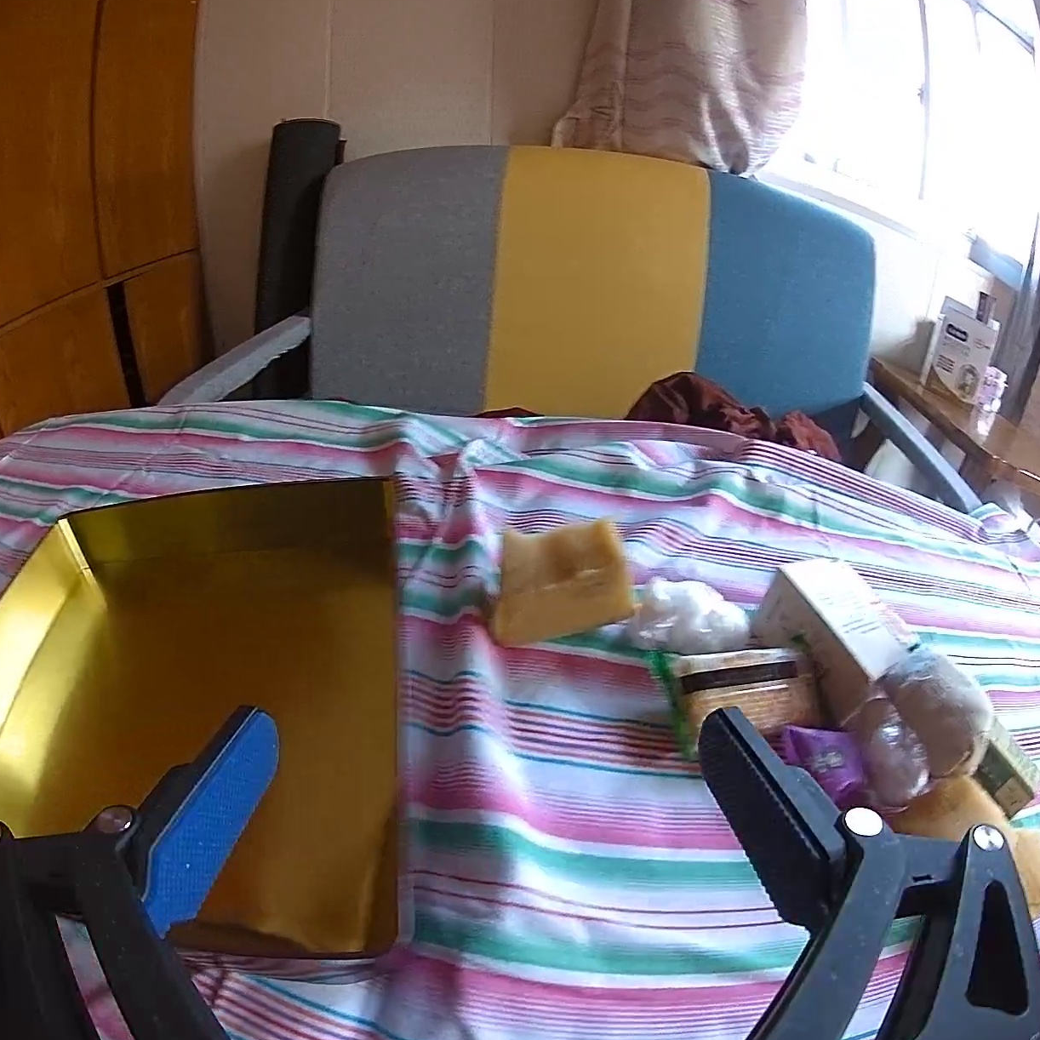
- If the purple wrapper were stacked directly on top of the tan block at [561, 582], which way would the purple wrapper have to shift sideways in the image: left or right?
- left
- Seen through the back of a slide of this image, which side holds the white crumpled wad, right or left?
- left
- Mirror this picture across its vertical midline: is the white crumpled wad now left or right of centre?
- left
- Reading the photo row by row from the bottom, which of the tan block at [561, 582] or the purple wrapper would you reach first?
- the purple wrapper
